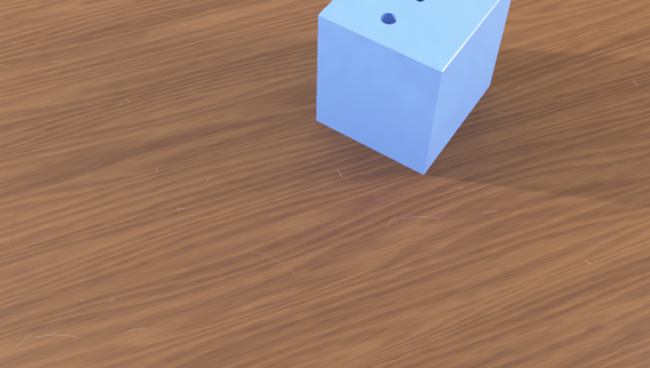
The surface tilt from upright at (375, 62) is 0°.
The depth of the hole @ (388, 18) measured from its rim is 0.2 inches.
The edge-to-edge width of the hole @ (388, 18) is 0.3 inches.
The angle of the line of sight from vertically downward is 37°.
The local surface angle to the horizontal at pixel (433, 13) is 0°.
